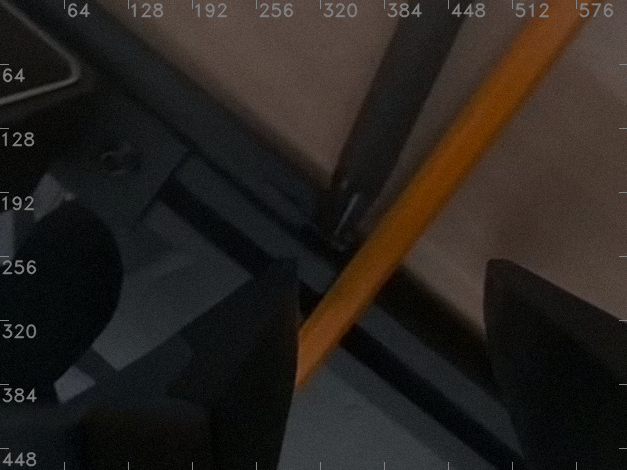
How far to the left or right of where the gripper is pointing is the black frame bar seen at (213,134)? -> 0.033 m left
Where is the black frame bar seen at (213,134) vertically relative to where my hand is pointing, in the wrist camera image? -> 0.026 m up
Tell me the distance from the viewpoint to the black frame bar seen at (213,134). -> 0.108 m
